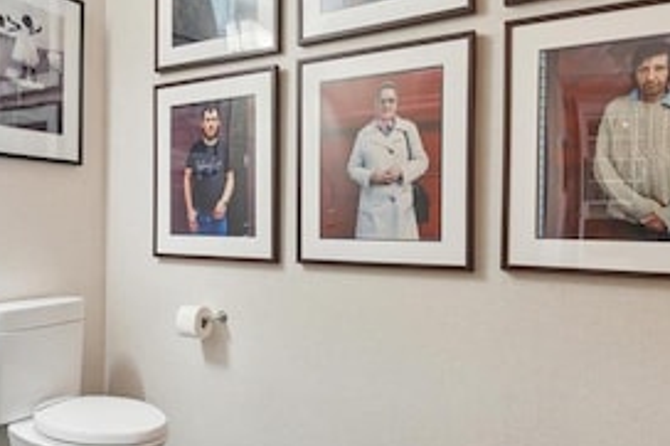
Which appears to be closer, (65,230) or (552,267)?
(552,267)

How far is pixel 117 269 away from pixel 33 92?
31.1 inches

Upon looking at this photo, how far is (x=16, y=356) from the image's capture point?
191 cm

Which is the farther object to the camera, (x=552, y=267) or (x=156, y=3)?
(x=156, y=3)

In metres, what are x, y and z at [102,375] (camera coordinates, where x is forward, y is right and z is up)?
(2.47, -1.01, -0.66)

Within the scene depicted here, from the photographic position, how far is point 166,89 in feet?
7.51

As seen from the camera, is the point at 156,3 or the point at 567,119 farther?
the point at 156,3

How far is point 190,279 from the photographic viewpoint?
2.27 m

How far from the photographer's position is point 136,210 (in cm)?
240

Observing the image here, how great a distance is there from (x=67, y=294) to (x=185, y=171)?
70cm

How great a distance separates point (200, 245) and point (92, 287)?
0.58m

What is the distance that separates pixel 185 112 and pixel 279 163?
0.46 meters

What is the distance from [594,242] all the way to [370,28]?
910mm

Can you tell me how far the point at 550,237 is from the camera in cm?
171

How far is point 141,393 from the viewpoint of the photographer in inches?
93.7

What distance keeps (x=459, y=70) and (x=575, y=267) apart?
0.64 meters

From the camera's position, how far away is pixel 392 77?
6.19 ft

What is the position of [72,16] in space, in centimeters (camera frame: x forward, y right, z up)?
(228, -106, 83)

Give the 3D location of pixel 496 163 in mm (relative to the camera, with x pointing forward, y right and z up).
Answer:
(1787, 445, 170)

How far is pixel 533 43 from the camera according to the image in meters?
1.71

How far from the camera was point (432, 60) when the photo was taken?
1832 millimetres
